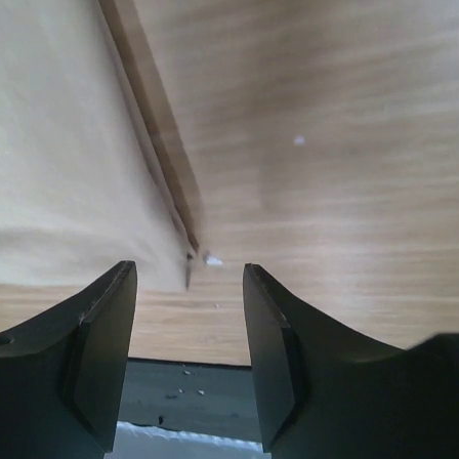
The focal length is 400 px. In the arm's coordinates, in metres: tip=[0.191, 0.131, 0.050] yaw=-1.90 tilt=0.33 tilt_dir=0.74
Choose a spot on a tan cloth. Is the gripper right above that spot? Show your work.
Tan cloth: pixel (7, 175)
Where the gripper would land: (215, 202)
Gap right in the picture ≈ -0.109 m
Gap up in the picture ≈ -0.006 m, after correcting for the viewing angle (in raw pixels, the point is above the landing spot)
Picture right, in the arm's axes = (cos(yaw), sin(yaw)) = (cos(-1.90), sin(-1.90)) = (-0.323, -0.946)
Picture up, in the arm's axes = (-sin(yaw), cos(yaw)) = (0.946, -0.323)
Move = gap right * picture right + gap up * picture up = -0.109 * (-0.323, -0.946) + (-0.006) * (0.946, -0.323) = (0.030, 0.105) m
Target = tip + move = (0.191, 0.131) + (0.030, 0.105) = (0.221, 0.236) m
Distance to move = sqrt(0.030^2 + 0.105^2) = 0.109 m
Lined up (within 0.02 m)? 0.109 >= 0.02, so no
